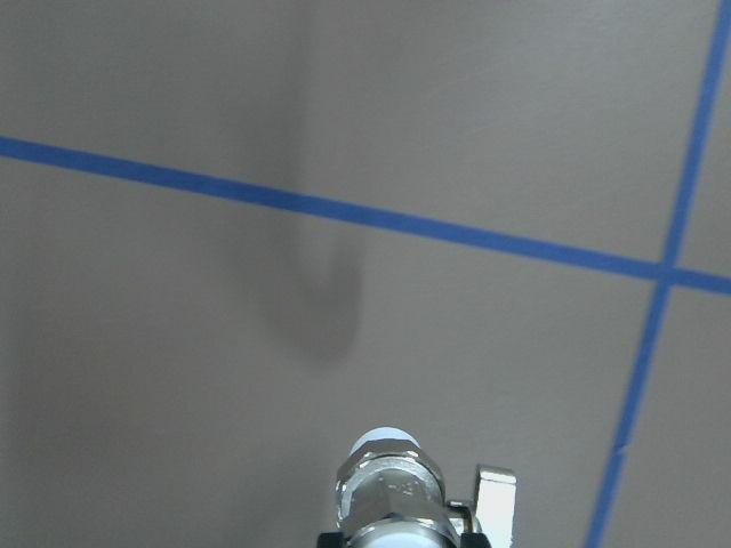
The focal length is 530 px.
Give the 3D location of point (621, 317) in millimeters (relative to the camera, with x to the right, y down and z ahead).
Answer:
(145, 23, 300)

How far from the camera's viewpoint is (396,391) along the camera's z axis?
299mm

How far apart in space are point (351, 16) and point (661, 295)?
23.0cm

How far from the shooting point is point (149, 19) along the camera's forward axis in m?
0.27

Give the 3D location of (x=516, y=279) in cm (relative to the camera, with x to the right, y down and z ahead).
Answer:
(8.4, 0.2, 29.5)

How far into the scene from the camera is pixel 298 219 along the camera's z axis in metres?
0.29

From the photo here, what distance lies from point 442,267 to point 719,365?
172 millimetres

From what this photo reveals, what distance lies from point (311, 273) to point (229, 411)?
0.09m

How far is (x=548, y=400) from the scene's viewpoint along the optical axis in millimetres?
302

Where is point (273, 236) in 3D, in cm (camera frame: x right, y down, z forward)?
(-5.0, -2.1, 28.7)

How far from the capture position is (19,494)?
29.6 centimetres

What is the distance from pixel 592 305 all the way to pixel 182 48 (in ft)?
0.86

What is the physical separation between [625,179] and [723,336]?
108mm

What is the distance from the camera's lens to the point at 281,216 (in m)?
0.29

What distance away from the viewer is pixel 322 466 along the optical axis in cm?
30.1

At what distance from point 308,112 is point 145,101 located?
0.280 ft

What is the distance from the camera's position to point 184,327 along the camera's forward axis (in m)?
0.29

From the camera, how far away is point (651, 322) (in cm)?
30.1
